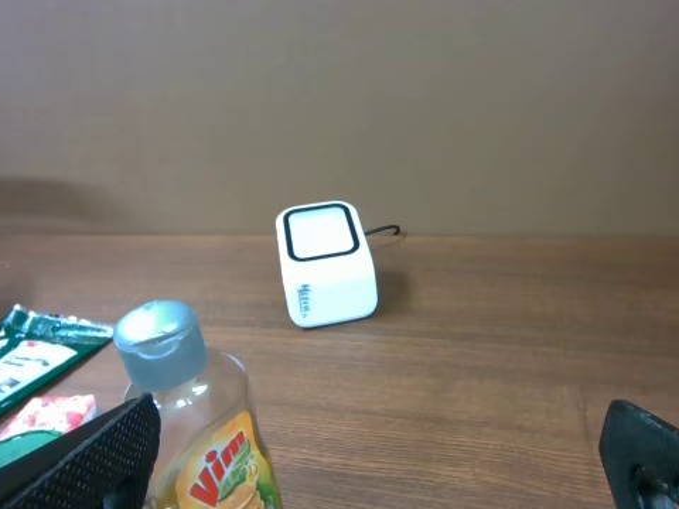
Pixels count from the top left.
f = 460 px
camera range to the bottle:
0.190m
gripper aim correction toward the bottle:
left: 0.070m / down: 0.089m
